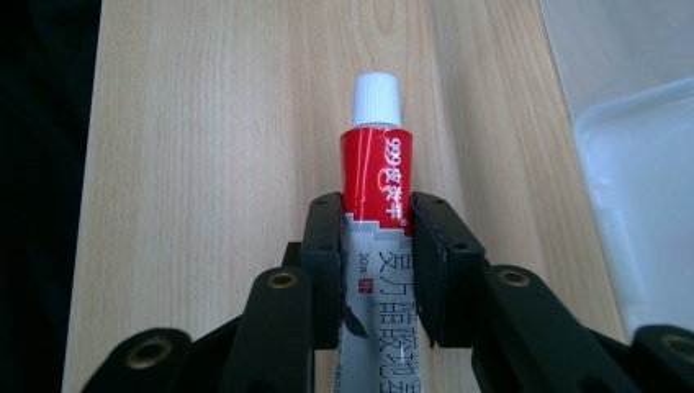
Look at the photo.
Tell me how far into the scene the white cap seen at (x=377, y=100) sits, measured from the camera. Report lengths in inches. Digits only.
4.0
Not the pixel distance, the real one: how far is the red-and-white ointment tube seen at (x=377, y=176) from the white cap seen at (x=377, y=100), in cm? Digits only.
2.4
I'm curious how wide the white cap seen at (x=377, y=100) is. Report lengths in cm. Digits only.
1.3
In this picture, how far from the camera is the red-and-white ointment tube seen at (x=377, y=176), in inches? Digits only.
3.7
